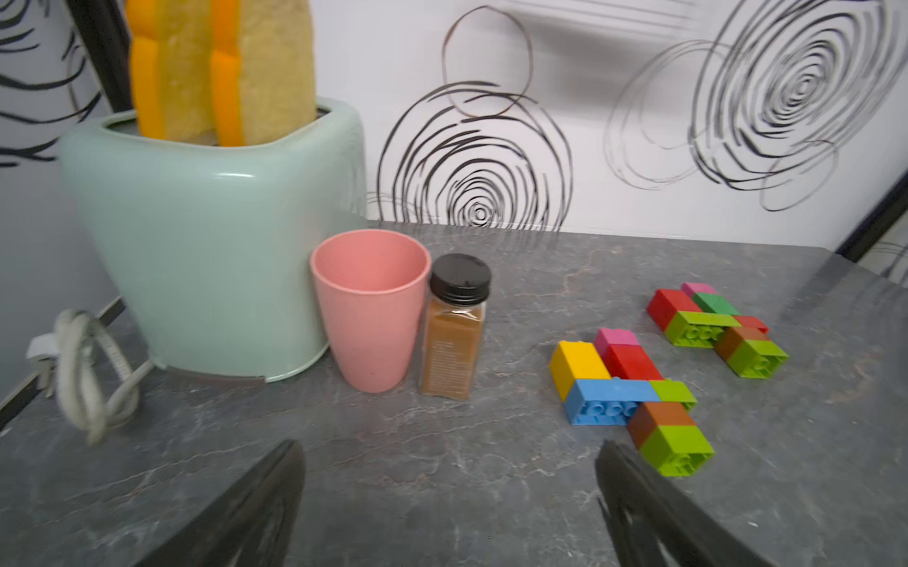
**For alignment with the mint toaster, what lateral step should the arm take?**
13.0 cm to the left

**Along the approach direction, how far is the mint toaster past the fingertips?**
approx. 10.4 cm

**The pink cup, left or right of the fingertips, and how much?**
4.9 cm to the left

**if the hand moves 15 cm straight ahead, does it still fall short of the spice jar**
no

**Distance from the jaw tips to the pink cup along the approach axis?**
approx. 10.3 cm

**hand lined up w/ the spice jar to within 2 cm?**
no

